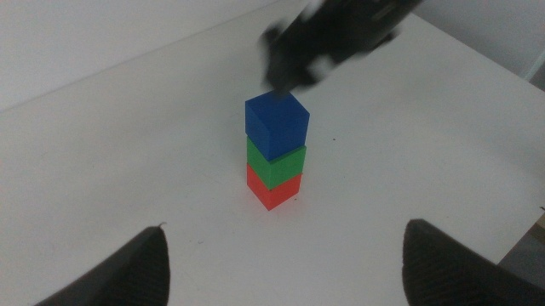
Estimate the camera's range to the green cube at 275,171.
438 millimeters
What is the forward (approach-axis) distance from the jaw tips to the blue cube at 277,115?
291 millimeters
Are the gripper and the blue cube at 277,115 aligned to within 20 millimeters? (Y/N)
N
